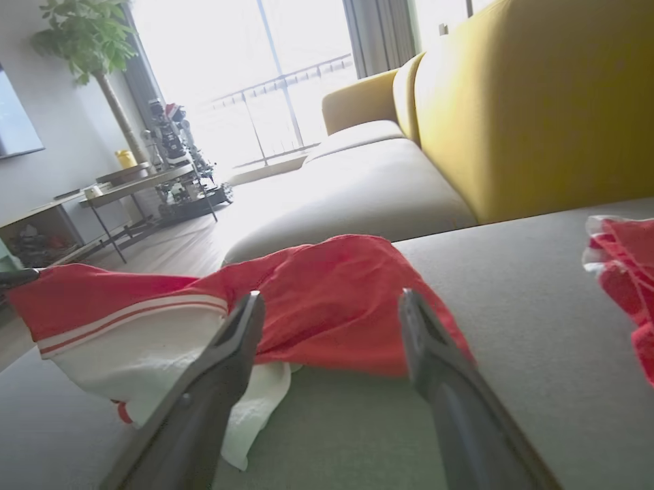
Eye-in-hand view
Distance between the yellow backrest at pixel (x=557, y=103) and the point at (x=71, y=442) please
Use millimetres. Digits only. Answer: 725
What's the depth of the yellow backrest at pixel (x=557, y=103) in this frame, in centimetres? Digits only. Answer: 50.8
